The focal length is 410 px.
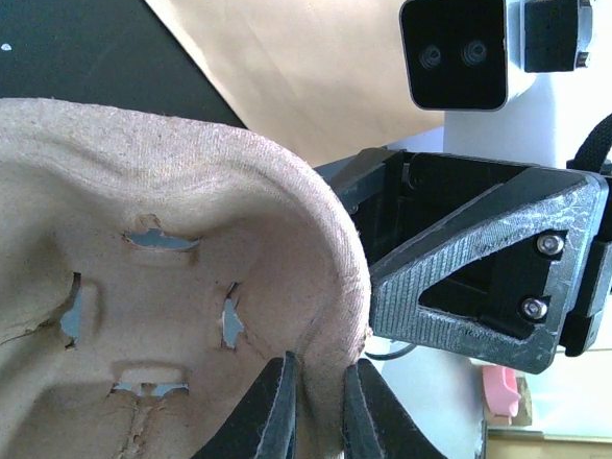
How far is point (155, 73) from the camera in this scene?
0.279 m

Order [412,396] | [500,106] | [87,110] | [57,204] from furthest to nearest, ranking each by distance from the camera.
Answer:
1. [412,396]
2. [500,106]
3. [57,204]
4. [87,110]

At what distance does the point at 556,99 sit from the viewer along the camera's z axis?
14.8cm

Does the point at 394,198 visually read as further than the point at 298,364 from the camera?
Yes

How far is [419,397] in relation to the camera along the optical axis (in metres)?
0.542

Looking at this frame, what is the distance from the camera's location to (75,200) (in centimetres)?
9.7

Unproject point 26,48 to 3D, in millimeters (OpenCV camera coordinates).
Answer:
(-141, -91, 211)

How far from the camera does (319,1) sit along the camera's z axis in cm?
28.6

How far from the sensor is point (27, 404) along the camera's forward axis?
10.8cm

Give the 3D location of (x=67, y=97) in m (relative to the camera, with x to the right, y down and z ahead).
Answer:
(-0.128, -0.071, 0.223)

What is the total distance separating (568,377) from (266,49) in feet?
10.376

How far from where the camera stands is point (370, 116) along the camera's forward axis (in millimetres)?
331

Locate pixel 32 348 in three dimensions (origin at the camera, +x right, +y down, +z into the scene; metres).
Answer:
(-0.073, 0.032, 0.110)

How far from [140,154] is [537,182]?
10.8cm

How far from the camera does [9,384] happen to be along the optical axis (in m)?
0.105

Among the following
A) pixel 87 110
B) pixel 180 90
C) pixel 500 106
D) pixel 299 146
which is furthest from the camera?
pixel 299 146

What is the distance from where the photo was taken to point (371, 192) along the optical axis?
161 mm

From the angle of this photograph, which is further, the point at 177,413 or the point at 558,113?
the point at 558,113

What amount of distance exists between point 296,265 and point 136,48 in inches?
9.33

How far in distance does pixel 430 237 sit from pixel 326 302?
35mm

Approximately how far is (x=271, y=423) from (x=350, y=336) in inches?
1.11

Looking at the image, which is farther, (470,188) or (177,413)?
(470,188)

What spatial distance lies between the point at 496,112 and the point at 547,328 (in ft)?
0.286
